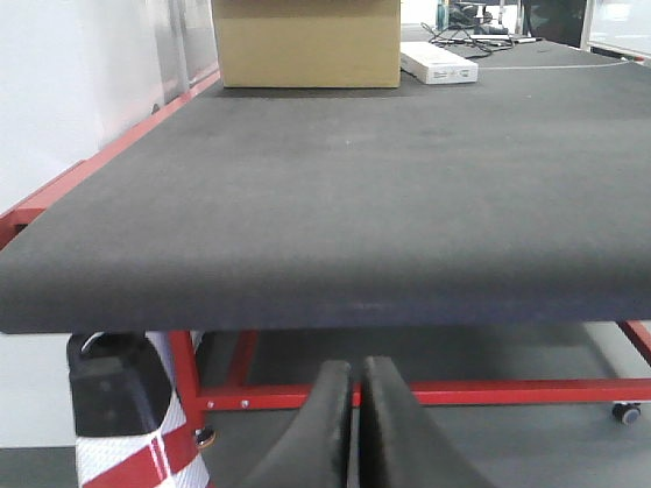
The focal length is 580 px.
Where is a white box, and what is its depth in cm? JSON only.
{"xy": [433, 64], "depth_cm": 150.6}
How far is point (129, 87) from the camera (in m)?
1.132
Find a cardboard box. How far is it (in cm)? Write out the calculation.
Position in the image: (275, 43)
Edge pixels: (218, 43), (398, 43)
Span in pixels = 398 - 218 = 180 px
Actual span ~ 43.4 cm
Distance from the camera = focal length * actual span / span in pixels = 580 * 43.4 / 180 = 139.8 cm
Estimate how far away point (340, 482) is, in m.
0.075
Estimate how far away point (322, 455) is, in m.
0.080
